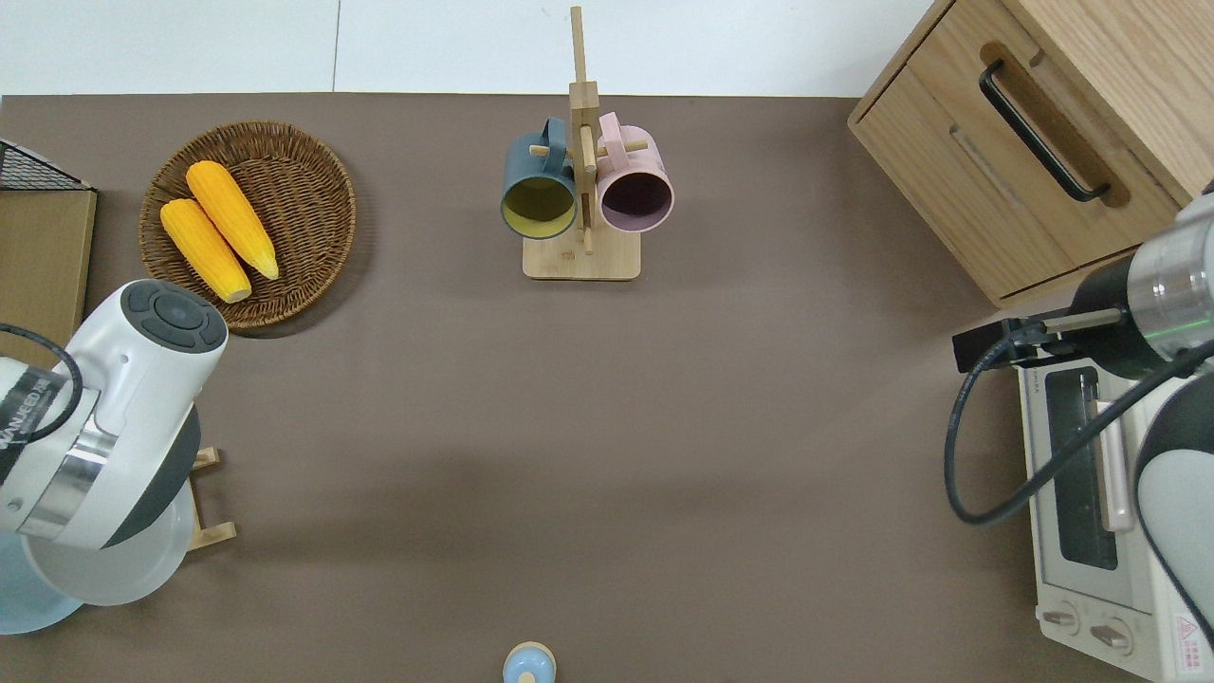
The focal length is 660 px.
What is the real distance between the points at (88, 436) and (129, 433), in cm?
2.1
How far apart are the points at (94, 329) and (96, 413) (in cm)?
6.6
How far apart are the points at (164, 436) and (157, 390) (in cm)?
3.1
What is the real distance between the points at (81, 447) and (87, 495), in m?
0.03
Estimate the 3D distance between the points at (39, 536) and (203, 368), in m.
0.13
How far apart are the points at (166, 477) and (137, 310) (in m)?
0.11
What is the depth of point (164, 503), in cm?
43.9
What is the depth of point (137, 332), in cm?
43.4
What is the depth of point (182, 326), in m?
0.46
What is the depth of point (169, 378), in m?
0.44
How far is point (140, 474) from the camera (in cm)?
42.1
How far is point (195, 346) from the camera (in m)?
0.46
